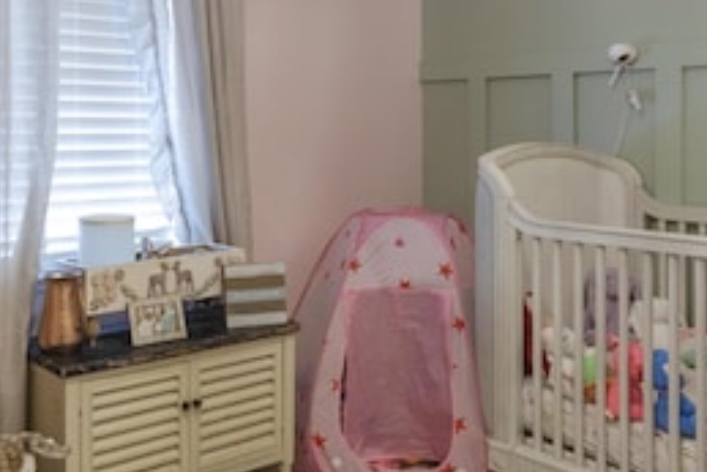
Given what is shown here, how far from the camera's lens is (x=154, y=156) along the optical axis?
284cm

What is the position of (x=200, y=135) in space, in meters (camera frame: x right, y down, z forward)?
(-0.54, -0.35, 2.84)

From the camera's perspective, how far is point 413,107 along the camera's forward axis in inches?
147

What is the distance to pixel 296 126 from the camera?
3.29 metres

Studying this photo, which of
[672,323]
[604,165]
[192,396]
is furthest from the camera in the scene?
[604,165]

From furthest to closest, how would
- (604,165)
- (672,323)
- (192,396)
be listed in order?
(604,165) > (192,396) > (672,323)

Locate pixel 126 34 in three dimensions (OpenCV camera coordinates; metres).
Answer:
(-0.78, -0.69, 2.74)

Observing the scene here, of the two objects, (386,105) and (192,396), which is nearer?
(192,396)

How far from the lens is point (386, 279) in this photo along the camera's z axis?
2877mm

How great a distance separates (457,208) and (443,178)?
0.47 ft

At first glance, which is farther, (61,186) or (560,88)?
(560,88)

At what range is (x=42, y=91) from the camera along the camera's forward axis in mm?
2415

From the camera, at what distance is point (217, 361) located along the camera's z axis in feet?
8.55

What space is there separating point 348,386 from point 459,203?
1106mm

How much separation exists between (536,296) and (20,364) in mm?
1531

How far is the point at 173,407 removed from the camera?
99.0 inches

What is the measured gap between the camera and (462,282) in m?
2.94

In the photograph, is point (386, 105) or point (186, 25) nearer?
point (186, 25)

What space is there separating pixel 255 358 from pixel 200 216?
54cm

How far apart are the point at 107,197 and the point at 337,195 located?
1.04m

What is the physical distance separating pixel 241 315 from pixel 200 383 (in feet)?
0.88

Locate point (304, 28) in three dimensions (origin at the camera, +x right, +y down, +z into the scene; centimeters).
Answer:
(-20, -83, 327)

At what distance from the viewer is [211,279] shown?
8.84 ft
